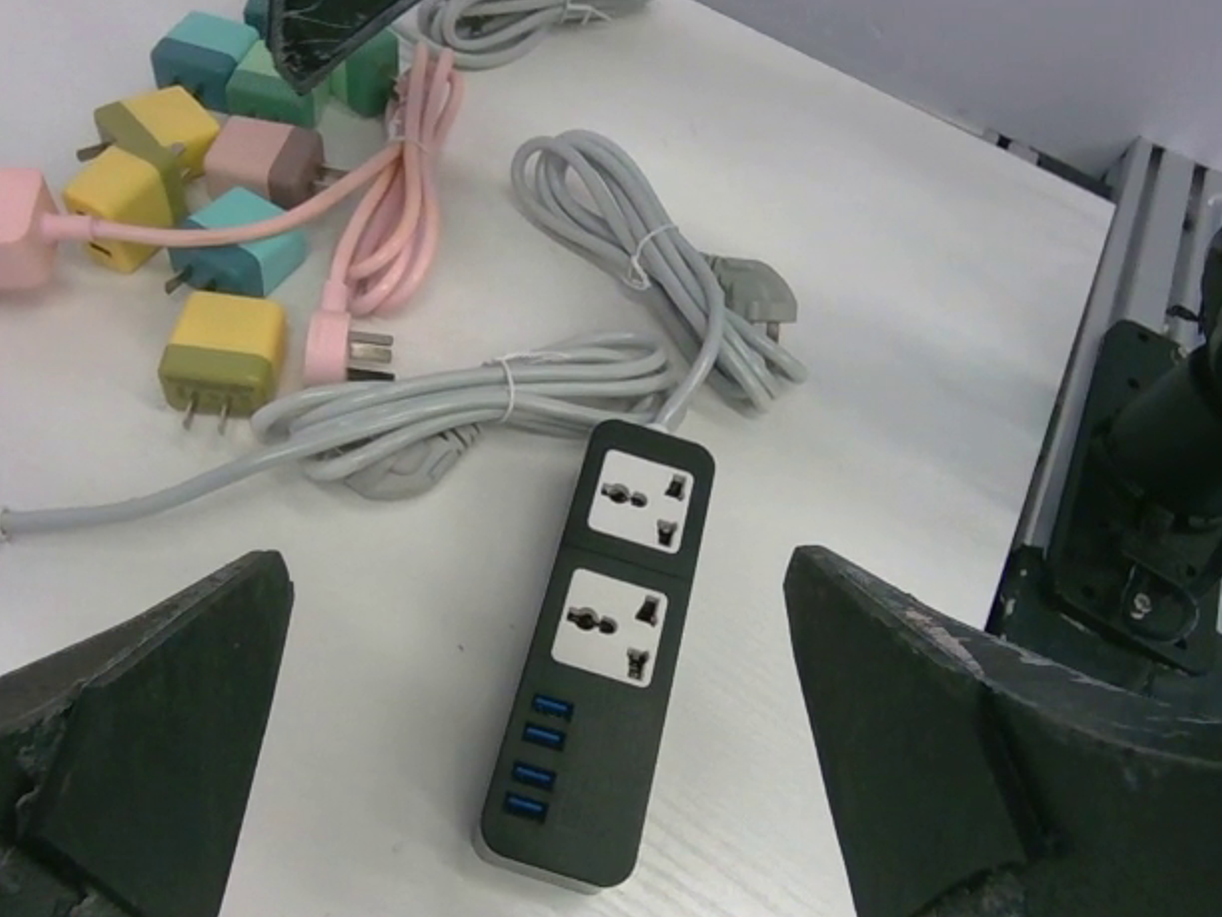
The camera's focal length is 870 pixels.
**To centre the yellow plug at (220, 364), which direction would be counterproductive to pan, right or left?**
Right.

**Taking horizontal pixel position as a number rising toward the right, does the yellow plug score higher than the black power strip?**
No.

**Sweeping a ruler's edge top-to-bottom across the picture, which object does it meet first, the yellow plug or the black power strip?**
The yellow plug.

